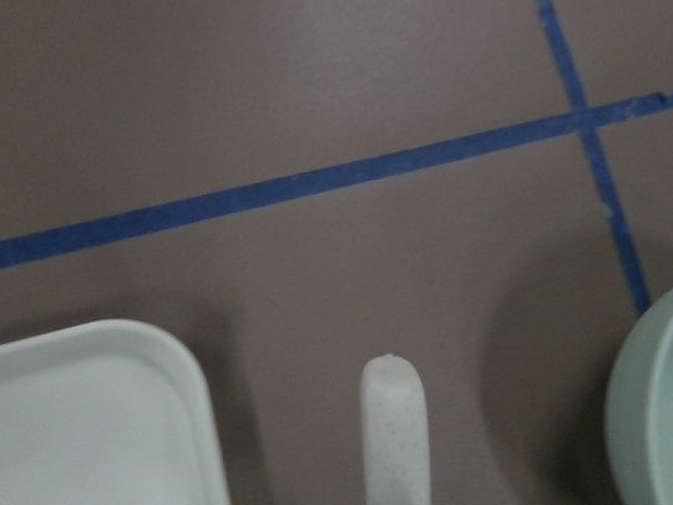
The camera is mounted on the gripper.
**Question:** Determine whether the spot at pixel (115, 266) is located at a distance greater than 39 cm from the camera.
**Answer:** no

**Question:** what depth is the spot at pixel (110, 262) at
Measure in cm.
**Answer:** The camera is 21.8 cm from the spot at pixel (110, 262).

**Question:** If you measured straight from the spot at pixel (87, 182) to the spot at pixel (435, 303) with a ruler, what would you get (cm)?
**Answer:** approx 14.4 cm

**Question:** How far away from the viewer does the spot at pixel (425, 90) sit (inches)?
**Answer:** Around 10.1 in.

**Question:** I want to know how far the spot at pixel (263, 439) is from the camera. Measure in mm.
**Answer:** The depth is 219 mm.

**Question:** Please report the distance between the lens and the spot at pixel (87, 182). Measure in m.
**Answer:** The depth is 0.221 m.

